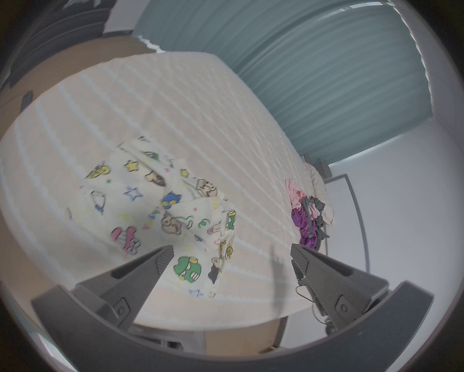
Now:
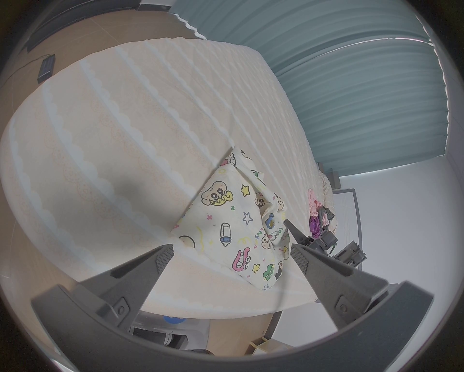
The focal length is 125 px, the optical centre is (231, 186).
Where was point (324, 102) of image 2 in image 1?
[295, 90]
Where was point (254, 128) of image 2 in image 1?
[184, 118]
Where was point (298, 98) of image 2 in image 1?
[268, 92]
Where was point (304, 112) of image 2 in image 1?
[277, 105]
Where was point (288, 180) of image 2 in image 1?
[244, 168]
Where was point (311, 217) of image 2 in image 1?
[293, 210]
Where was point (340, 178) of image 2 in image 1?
[329, 166]
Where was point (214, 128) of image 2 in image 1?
[125, 125]
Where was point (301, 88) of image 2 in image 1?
[269, 81]
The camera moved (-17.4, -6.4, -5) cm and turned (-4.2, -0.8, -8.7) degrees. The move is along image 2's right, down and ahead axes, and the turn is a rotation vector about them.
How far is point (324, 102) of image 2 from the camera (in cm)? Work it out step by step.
Match in image 1: (295, 90)
Lens distortion: too large to triangulate
Depth ≈ 102.9 cm
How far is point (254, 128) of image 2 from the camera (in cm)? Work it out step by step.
Match in image 1: (184, 118)
Lens distortion: too large to triangulate
Depth ≈ 36.7 cm
